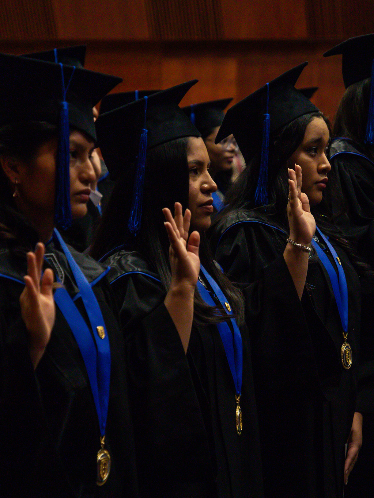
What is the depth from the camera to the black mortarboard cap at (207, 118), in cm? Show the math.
Opposite edges: (194, 124), (232, 98)
Actual span across the view ≈ 28.4 cm
Apparent span = √((232 - 194)² + (124 - 98)²) = 46 px
Focal length ≈ 1380 px
Distance from the camera = focal length · actual span / apparent span = 1380 · 28.4 / 46 = 852.0 cm
